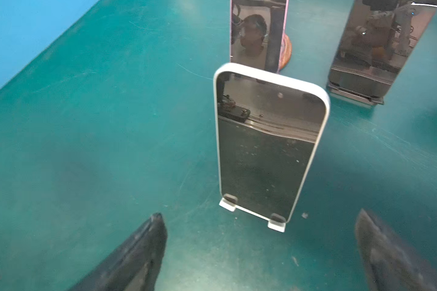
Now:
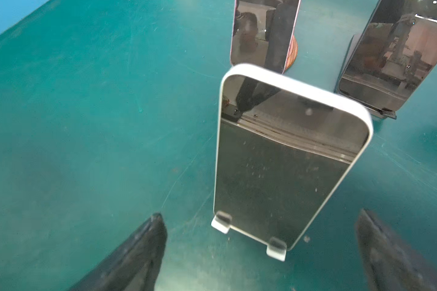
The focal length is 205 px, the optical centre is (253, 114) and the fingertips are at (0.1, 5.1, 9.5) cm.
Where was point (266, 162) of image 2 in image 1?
[260, 151]
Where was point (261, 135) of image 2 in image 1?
[254, 129]
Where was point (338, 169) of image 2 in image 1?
[310, 149]
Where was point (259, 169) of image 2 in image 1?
[255, 157]
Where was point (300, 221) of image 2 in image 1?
[292, 196]
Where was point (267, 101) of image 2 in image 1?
[252, 95]
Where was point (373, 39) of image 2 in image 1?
[353, 31]
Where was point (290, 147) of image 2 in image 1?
[278, 137]
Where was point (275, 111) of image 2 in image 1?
[261, 104]
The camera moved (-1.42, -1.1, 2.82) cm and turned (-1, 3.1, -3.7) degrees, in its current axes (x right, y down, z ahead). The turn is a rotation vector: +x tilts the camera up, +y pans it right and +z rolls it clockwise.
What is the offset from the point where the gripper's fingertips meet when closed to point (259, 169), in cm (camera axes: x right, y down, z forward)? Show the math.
In image 1: (255, 157)
Lens distortion: small
Corrected for the turn = (255, 157) rotated by (1, -3.1, 3.7) degrees = (241, 153)
Disparity in x = 241 - 259 = -18 px
Pixels from centre = 241 - 253 = -12 px
Depth = (focal length · move right - pixels from centre · move ahead) / disparity = (205 · (-1.42) - (-12) · 2.82) / (-18) = (-291.1 - (-33.84)) / (-18) = -257.26 / (-18) = 14.3 cm
Right of the camera ≈ 0.4 cm
Down from the camera ≈ 3.6 cm
From the fingertips = (right, down, depth) - fingertips = (0.4, 3.6, 14.3) - (0.1, 5.1, 9.5) = (0.3, -1.5, 4.8) cm
Between the fingers? no
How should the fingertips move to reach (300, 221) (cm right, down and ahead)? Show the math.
In image 1: (292, 196)
Lens distortion: small
Corrected for the turn = (292, 196) rotated by (1, -3.1, 3.7) degrees = (275, 193)
Disparity in y = 193 - 221 = -28 px
Pixels from centre = 193 - 114 = 79 px
Depth = (focal length · move down - pixels from centre · move ahead) / disparity = (205 · (-1.1) - 79 · 2.82) / (-28) = (-225.5 - 222.78) / (-28) = -448.28 / (-28) = 16.0 cm
Right of the camera ≈ 3.6 cm
Down from the camera ≈ 7.8 cm
From the fingertips = (right, down, depth) - fingertips = (3.6, 7.8, 16.0) - (0.1, 5.1, 9.5) = (3.5, 2.7, 6.5) cm
Between the fingers? no
